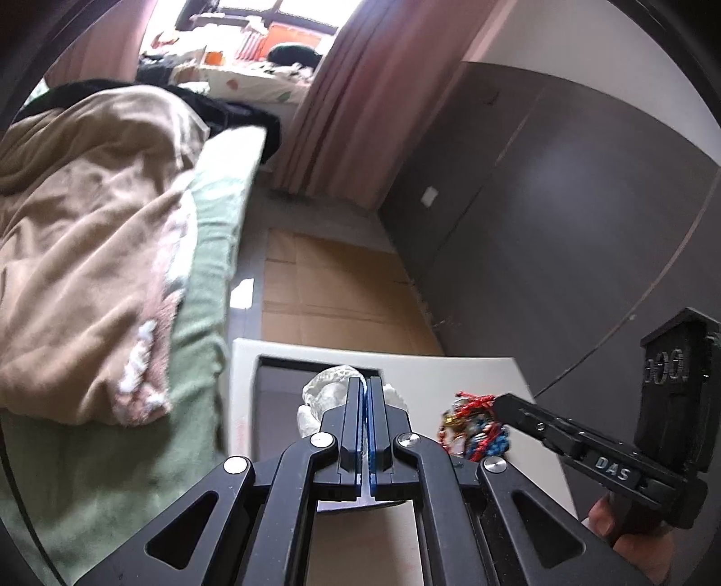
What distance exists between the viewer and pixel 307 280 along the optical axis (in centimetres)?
106.0

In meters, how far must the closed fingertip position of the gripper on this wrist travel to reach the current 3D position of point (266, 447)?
0.131

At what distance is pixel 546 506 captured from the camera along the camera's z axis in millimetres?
44

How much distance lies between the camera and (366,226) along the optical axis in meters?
1.568

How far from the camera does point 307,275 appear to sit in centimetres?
108.3

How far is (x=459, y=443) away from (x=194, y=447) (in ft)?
0.855

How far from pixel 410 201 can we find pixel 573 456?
1491mm

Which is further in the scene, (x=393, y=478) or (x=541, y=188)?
(x=541, y=188)

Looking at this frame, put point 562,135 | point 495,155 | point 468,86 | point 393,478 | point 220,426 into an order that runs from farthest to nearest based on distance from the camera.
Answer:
point 468,86
point 495,155
point 562,135
point 220,426
point 393,478

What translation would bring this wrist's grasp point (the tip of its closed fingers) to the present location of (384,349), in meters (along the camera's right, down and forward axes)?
(0.078, 0.091, 0.848)

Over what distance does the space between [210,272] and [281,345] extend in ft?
0.485

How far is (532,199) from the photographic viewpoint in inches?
29.80

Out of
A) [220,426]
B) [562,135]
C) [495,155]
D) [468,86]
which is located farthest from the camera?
[468,86]

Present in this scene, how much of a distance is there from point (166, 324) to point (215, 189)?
0.350m

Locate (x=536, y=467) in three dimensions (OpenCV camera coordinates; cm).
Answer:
(25.0, 22.1, 29.6)

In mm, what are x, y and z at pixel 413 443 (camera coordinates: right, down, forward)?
(16, 40, 77)

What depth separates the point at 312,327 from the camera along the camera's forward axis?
0.912m

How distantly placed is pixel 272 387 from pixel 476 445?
22.0cm

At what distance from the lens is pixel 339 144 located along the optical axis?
1278 millimetres

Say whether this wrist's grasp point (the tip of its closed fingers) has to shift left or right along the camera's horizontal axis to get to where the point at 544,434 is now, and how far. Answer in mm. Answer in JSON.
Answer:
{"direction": "right", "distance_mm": 111}

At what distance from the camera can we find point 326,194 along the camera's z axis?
1.512 m

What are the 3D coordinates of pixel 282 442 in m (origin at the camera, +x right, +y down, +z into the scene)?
(-0.068, 0.109, 0.210)

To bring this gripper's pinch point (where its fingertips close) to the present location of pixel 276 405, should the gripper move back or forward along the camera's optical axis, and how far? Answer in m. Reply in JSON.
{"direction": "forward", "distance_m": 0.101}

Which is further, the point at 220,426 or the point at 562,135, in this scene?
the point at 562,135

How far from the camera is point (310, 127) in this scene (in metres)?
1.142

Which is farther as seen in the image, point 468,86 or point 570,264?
point 468,86

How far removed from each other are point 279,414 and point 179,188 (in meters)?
0.358
